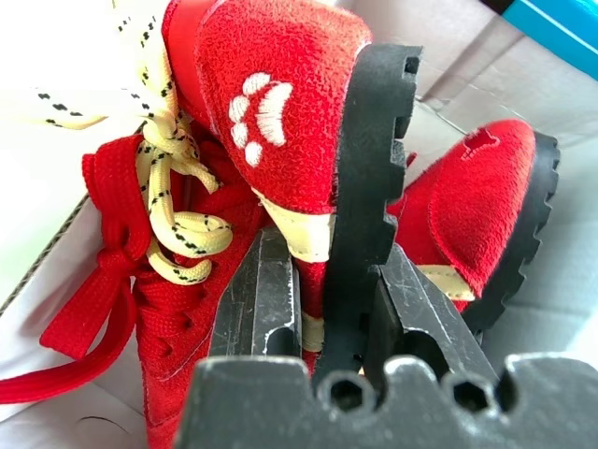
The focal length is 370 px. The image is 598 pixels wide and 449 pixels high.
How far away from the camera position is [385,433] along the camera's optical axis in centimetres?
4.4

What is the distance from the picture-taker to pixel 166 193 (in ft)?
0.312

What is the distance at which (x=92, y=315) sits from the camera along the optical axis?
0.372ft

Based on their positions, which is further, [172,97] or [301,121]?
[172,97]

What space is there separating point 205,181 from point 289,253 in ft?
0.116

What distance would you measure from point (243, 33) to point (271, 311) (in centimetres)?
4.9

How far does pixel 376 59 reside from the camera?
63mm

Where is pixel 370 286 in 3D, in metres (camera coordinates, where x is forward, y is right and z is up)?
(0.073, 0.015, -0.012)

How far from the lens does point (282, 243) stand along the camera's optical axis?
78 millimetres

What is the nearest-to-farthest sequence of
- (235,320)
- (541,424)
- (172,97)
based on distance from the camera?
1. (541,424)
2. (235,320)
3. (172,97)

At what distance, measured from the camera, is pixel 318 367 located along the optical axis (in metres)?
0.086

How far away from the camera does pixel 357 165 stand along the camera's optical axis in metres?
0.064

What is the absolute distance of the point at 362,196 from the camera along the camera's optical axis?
0.215 feet

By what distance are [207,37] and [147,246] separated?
0.190ft

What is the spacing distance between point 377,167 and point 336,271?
2.1cm

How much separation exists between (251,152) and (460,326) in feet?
0.157

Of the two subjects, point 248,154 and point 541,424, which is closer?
point 541,424

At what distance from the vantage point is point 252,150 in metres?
0.066

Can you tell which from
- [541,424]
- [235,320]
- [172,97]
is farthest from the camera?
[172,97]

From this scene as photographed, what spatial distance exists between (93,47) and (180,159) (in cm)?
3.1

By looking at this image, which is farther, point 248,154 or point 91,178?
point 91,178

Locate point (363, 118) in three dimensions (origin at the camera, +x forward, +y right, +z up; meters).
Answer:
(0.062, 0.012, 0.018)

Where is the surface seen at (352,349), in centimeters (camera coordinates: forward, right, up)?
(8.3, 1.3, -2.8)
